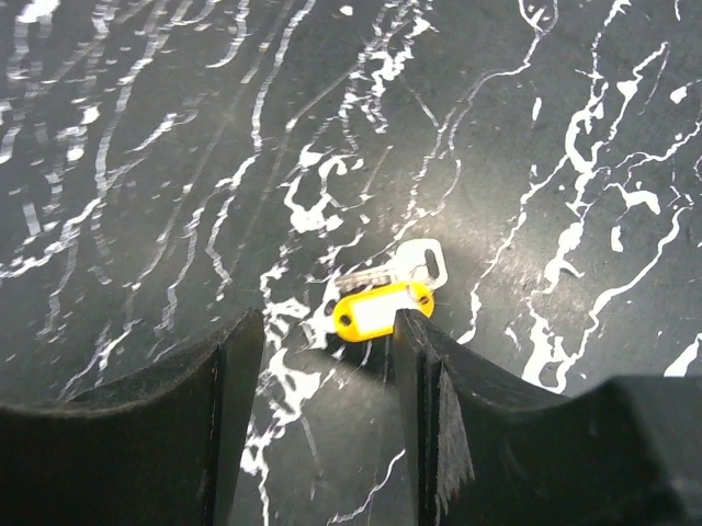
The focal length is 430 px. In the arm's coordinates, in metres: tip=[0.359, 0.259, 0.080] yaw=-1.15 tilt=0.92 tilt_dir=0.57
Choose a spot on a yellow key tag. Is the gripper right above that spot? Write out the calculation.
Yellow key tag: at (364, 315)
Spot straight below the gripper: (354, 305)
Offset right in the image ≈ 0.005 m
Offset up in the image ≈ -0.004 m
Image right, in the arm's axes = (cos(yaw), sin(yaw)) = (cos(-1.15), sin(-1.15)) = (0.408, -0.913)
Image up, in the arm's axes = (-sin(yaw), cos(yaw)) = (0.913, 0.408)
Move = offset right × image right + offset up × image up = 0.005 × (0.408, -0.913) + (-0.004) × (0.913, 0.408) = (-0.002, -0.006) m
Target = tip + move = (0.359, 0.259) + (-0.002, -0.006) = (0.357, 0.253) m
Distance to move = √((-0.002)² + (-0.006)²) = 0.006 m
Lined up (within 0.02 m)? 0.006 < 0.02, so yes
